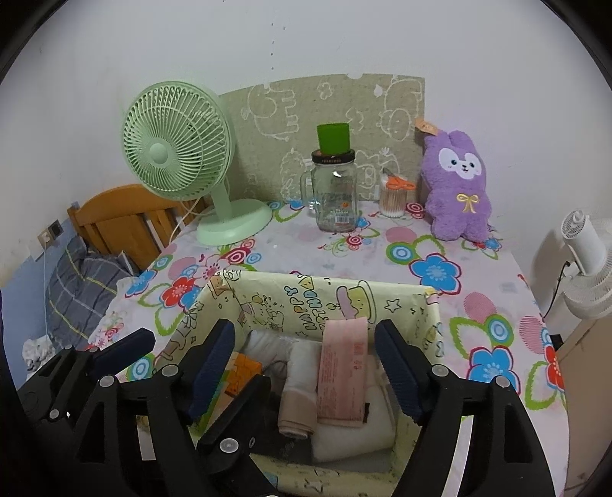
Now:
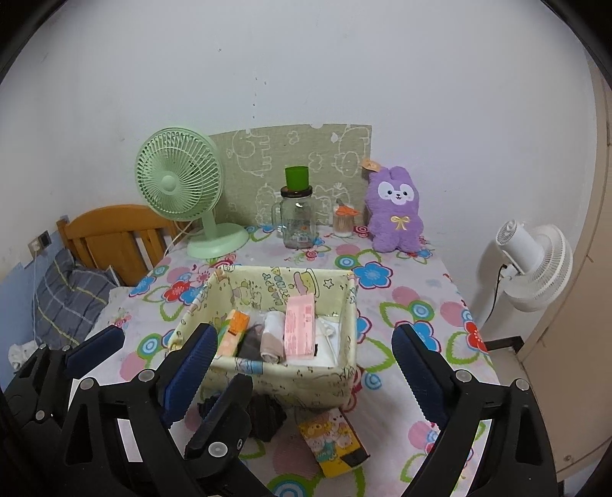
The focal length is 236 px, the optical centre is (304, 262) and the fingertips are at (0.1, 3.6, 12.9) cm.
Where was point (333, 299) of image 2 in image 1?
[398, 327]
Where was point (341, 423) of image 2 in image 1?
out of view
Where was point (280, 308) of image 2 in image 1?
[312, 334]
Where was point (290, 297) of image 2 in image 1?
[329, 321]
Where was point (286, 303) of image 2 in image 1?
[323, 329]
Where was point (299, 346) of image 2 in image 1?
[341, 406]
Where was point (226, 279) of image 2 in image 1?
[229, 291]
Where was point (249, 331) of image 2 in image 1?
[264, 372]
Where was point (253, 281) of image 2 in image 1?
[271, 297]
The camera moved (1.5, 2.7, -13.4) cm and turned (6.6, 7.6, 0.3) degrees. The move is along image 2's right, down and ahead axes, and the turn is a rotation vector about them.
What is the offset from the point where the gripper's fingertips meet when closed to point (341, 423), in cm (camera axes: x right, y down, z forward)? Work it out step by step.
In image 1: out of view, so can't triangulate
Estimated depth ~ 20.7 cm
Right of the camera ~ 4.0 cm
Down from the camera ~ 17.3 cm
Offset = (right, down, depth) - fingertips = (4.0, 17.3, 20.7) - (0.1, 3.6, 12.9) = (3.9, 13.7, 7.8) cm
If I closed now, would that point be between the fingertips? no
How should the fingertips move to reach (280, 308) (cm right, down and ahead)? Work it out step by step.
In image 1: (312, 334)
Lens distortion: small
With the camera's turn undone = (312, 334) rotated by (-6.6, -7.6, -0.3) degrees = (281, 365)
Shift in y = 365 - 308 = 57 px
Pixels from centre = 365 - 262 = 103 px
Depth = (focal length * move down - pixels from centre * move ahead) / shift = (236 * 2.7 - 103 * (-13.4)) / 57 = (637.2 - (-1380.2)) / 57 = 2017.4 / 57 = 35.4 cm
Right of the camera ~ -3.7 cm
Down from the camera ~ 7.1 cm
Offset = (right, down, depth) - fingertips = (-3.7, 7.1, 35.4) - (0.1, 3.6, 12.9) = (-3.8, 3.5, 22.5) cm
If I closed now, would that point be between the fingertips? no
